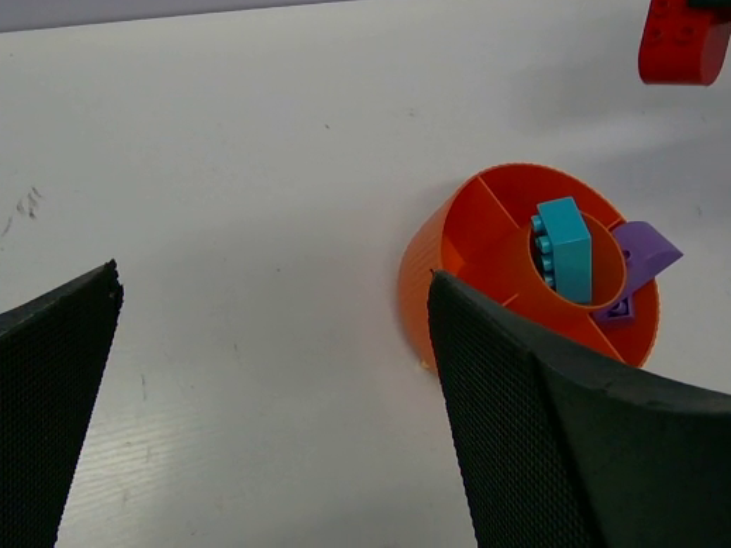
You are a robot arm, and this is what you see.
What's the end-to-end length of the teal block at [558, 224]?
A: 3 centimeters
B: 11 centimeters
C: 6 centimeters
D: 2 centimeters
C
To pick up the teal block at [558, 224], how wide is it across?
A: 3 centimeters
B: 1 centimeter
A
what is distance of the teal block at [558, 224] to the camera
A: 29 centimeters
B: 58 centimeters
A
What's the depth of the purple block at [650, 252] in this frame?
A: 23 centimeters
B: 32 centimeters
B
